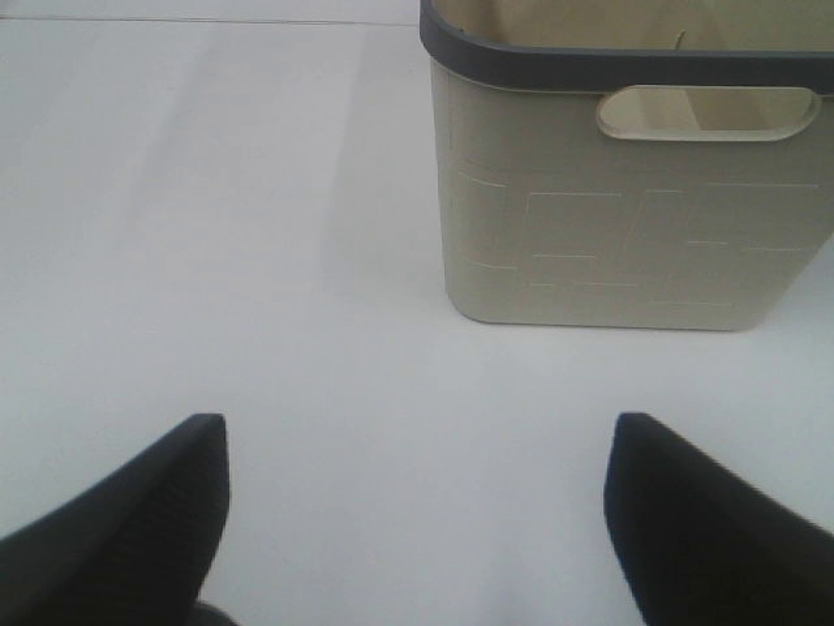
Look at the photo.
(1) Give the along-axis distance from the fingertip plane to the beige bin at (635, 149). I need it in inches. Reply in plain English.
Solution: Around 8.0 in to go.
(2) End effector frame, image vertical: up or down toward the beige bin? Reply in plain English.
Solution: Shift up, then it points at the beige bin.
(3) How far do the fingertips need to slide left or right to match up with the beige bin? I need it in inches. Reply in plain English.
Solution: It's 4.1 in right.
